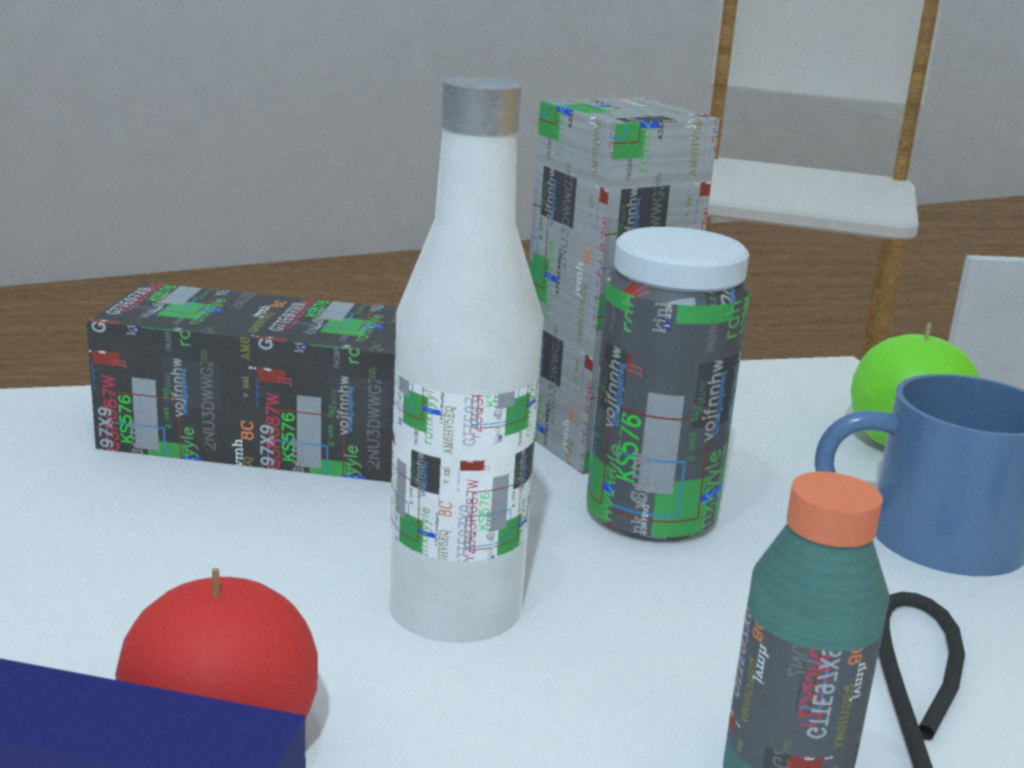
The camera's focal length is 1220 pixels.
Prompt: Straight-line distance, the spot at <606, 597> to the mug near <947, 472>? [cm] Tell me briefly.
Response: Estimated: 17.7 cm.

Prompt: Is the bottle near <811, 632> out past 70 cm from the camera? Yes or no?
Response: no

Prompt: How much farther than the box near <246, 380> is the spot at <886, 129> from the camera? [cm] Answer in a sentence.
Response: It's 351.4 cm farther away.

